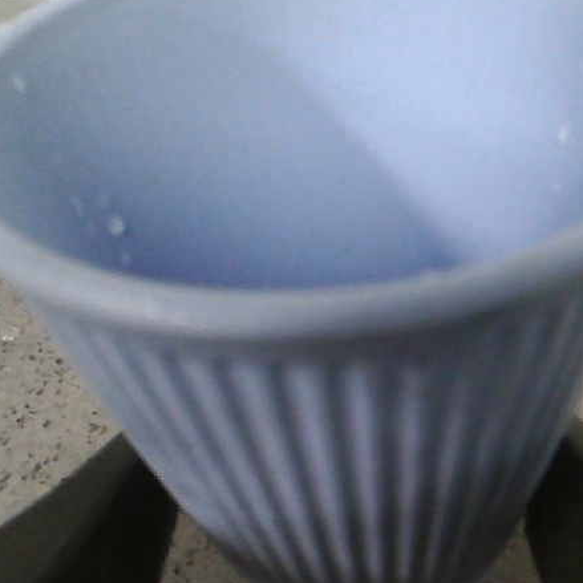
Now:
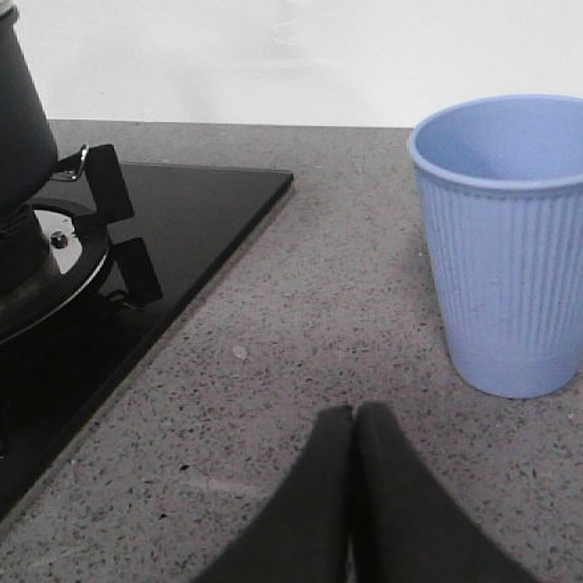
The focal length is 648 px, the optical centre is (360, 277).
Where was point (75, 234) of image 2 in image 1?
out of view
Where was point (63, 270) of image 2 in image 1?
out of view
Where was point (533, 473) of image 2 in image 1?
out of view
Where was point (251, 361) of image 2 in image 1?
out of view
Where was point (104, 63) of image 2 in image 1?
out of view
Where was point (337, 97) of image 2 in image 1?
out of view
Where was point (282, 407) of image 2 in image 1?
out of view
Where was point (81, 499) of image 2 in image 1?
out of view
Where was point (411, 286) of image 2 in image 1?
hidden
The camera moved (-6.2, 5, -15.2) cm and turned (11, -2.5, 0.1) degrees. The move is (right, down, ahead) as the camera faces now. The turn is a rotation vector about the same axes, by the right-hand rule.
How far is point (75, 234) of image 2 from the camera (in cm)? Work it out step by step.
In image 1: out of view, so can't triangulate
Estimated depth: about 39.8 cm
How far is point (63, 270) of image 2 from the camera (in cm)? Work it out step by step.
In image 1: out of view, so can't triangulate
Estimated depth: about 37.0 cm
